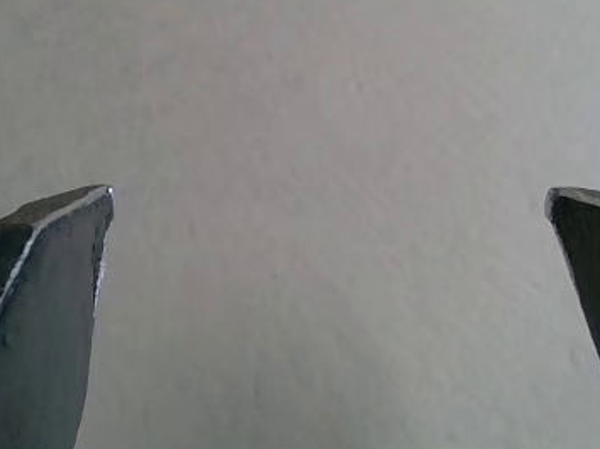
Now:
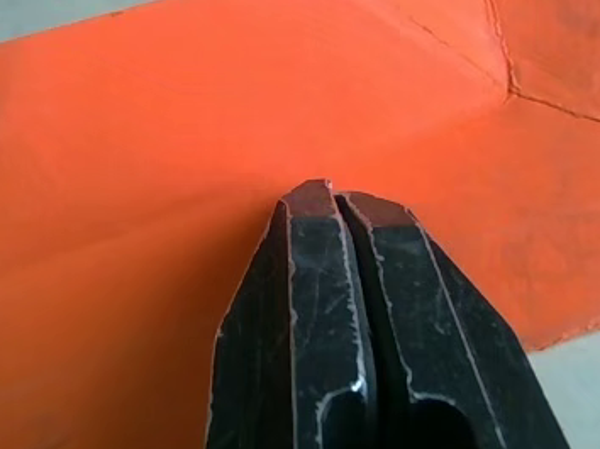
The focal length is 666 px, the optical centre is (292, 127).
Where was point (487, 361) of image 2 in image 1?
on the gripper
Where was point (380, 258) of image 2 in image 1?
on the gripper
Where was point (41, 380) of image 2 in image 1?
out of view
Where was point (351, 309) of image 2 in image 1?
on the gripper
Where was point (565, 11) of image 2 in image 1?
out of view
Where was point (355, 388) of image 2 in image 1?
on the gripper
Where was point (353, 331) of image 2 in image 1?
on the gripper
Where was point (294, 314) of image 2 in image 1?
on the gripper
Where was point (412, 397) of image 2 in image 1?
on the gripper
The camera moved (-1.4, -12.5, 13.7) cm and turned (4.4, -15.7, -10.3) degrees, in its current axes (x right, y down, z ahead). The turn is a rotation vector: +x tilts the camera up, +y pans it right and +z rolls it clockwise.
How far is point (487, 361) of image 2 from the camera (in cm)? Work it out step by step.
In image 1: it moves with the camera, so can't triangulate
Estimated depth ≈ 6.2 cm
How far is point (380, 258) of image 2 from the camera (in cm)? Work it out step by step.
In image 1: it moves with the camera, so can't triangulate
Estimated depth ≈ 7.2 cm
